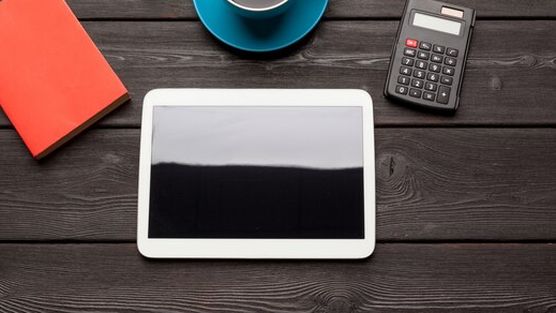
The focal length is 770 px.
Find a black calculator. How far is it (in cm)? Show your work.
Pixel: (430, 55)
Edges: (419, 106), (441, 2)
Size in the image = sqrt((441 - 419)^2 + (106 - 2)^2) = 106 px
Physical size ≈ 11.1 cm
Distance = focal length * physical size / size in the image = 770 * 11.1 / 106 = 80.6 cm
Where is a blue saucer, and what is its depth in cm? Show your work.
Pixel: (259, 28)
Edges: (195, 9), (327, 4)
Size in the image = sqrt((327 - 195)^2 + (9 - 4)^2) = 132 px
Physical size ≈ 13.7 cm
Distance = focal length * physical size / size in the image = 770 * 13.7 / 132 = 79.9 cm
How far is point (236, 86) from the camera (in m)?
0.810
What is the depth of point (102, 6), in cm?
83.1
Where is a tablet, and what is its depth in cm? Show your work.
Pixel: (255, 173)
Edges: (139, 175), (373, 173)
Size in the image = sqrt((373 - 139)^2 + (175 - 173)^2) = 234 px
Physical size ≈ 23.9 cm
Distance = focal length * physical size / size in the image = 770 * 23.9 / 234 = 78.6 cm
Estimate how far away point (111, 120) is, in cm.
80.9
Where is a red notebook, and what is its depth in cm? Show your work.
Pixel: (41, 66)
Edges: (0, 2), (84, 127)
Size in the image = sqrt((84 - 0)^2 + (127 - 2)^2) = 151 px
Physical size ≈ 15.7 cm
Distance = focal length * physical size / size in the image = 770 * 15.7 / 151 = 80.1 cm
